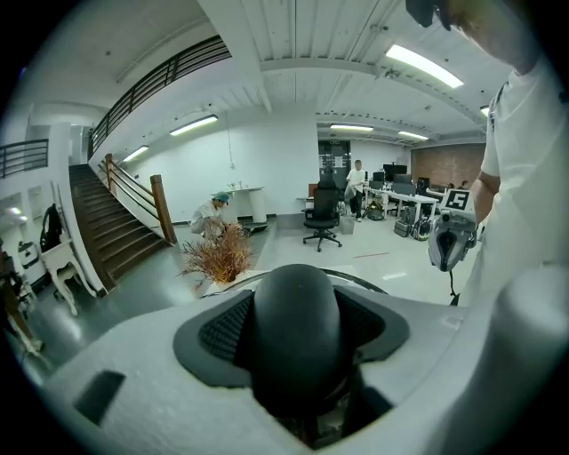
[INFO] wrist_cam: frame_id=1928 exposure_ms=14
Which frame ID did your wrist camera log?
Frame ID 1928
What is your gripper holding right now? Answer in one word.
Nothing
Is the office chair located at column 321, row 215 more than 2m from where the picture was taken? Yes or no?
yes
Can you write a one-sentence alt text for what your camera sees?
A fisheye view of a bright indoor workspace with a staircase, a reddish-brown dried plant, desks and several people.
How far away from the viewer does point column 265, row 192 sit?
3.03m
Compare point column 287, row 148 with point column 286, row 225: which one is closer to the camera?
point column 287, row 148
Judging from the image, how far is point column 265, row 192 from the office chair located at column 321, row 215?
1.41m
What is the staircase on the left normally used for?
It is used for walking up and down between floors.
